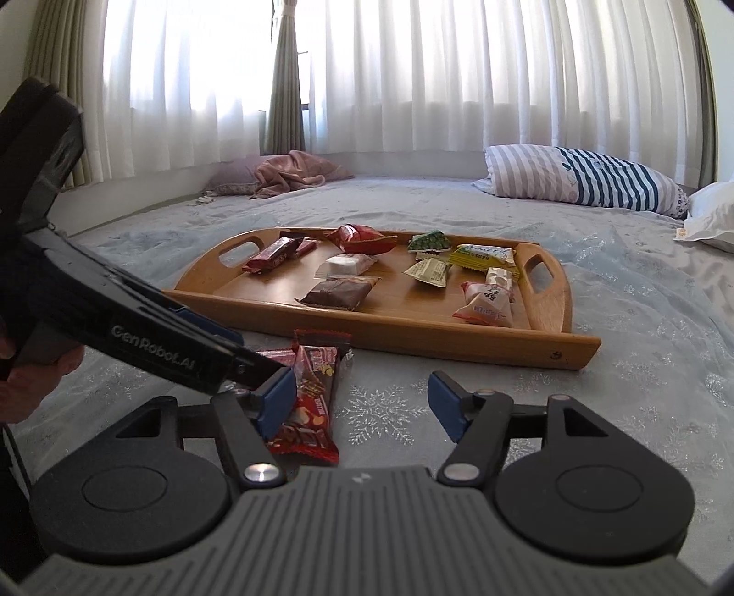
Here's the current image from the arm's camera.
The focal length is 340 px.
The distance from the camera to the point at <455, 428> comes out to 9.4 centimetres.
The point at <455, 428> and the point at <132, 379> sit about 21.4 centimetres from each other.
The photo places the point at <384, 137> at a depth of 165.1 centimetres.
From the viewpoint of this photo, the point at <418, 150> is 162.8 centimetres away.
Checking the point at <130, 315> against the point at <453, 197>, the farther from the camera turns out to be the point at <453, 197>.
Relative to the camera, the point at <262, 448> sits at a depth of 6.5 centimetres.
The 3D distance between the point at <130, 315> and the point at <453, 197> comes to 101.8 centimetres.
